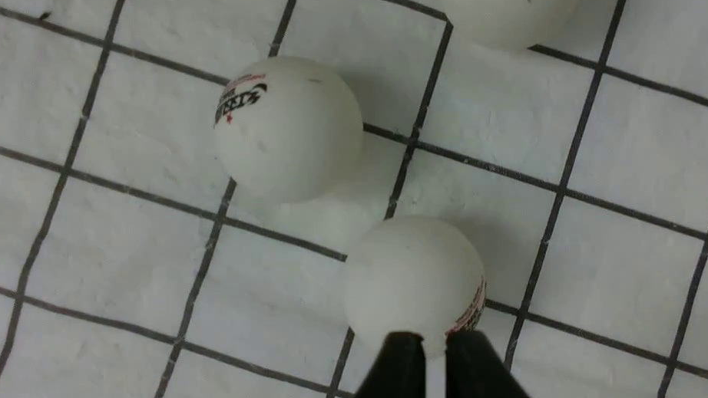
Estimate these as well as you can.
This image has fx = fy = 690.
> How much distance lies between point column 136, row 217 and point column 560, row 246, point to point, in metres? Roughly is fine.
Roughly 0.13m
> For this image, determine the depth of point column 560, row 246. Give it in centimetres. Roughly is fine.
Roughly 21cm
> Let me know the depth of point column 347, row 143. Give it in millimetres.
Roughly 185mm
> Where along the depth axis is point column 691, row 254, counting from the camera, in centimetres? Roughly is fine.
Roughly 21cm
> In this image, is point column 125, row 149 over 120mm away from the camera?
Yes
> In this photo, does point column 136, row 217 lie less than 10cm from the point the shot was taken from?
No
